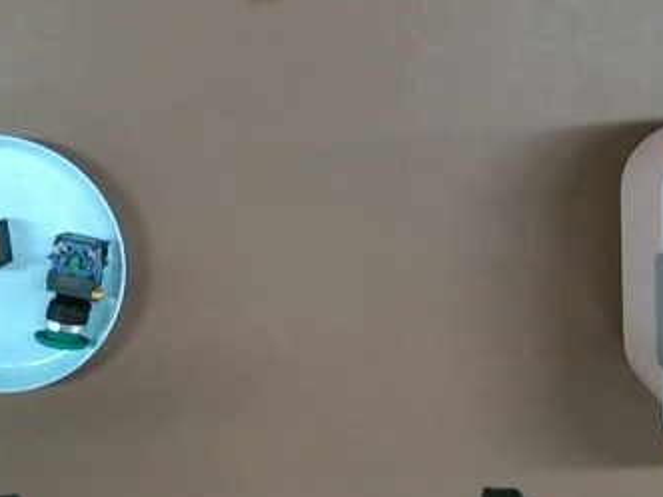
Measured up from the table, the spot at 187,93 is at 0.000m.
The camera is 0.555m above the table.
